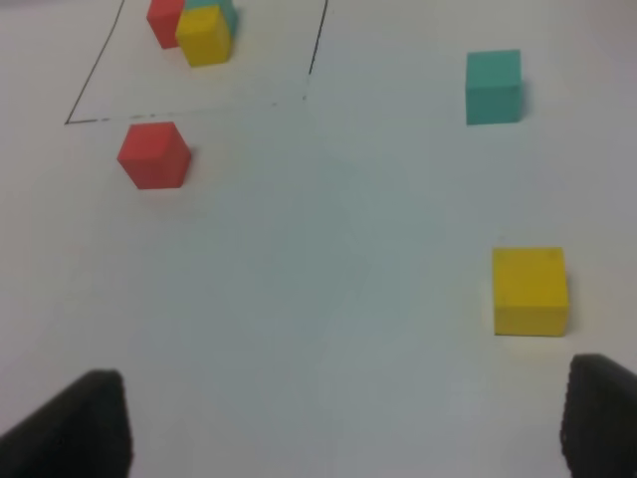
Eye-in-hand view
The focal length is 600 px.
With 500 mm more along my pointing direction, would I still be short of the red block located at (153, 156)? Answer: no
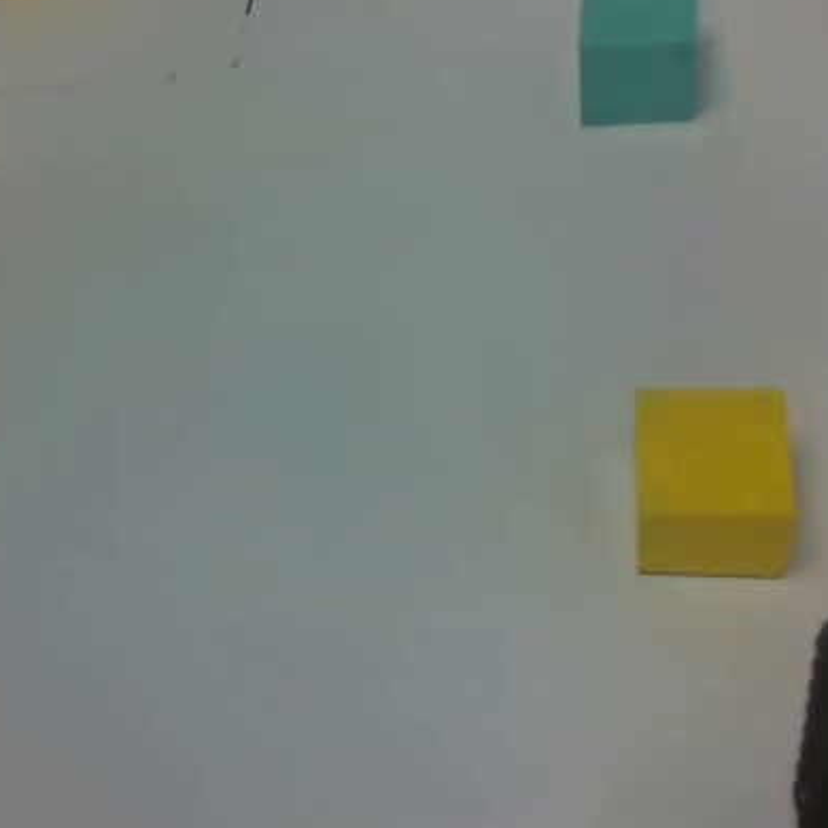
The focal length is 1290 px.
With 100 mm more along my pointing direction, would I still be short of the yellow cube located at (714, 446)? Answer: yes
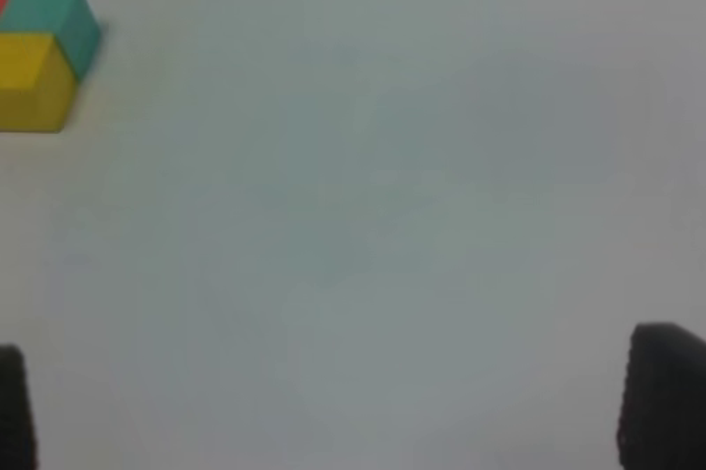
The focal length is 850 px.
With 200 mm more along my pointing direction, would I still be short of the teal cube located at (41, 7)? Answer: yes
